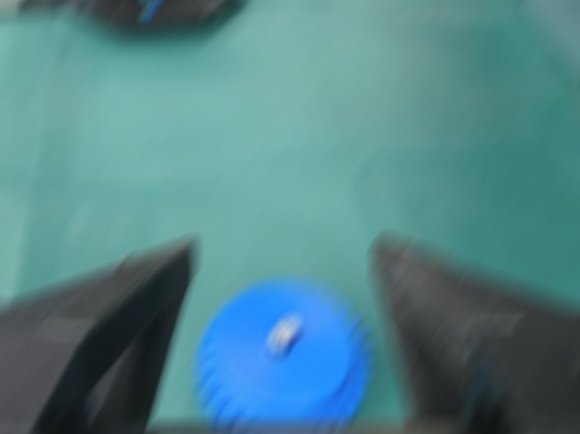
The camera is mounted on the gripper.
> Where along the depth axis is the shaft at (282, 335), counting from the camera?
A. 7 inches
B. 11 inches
B
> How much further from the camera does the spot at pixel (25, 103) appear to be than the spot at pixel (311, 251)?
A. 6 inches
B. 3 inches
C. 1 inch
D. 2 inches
B
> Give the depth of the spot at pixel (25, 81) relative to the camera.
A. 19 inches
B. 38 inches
A
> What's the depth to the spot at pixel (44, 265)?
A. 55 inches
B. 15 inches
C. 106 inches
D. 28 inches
B
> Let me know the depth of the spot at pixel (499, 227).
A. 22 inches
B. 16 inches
B
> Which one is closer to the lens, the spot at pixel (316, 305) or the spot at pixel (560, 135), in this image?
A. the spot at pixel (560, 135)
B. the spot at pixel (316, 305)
B
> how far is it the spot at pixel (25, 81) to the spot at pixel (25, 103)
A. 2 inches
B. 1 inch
B
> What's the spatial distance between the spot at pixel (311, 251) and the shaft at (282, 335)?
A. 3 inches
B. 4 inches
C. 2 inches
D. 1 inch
B
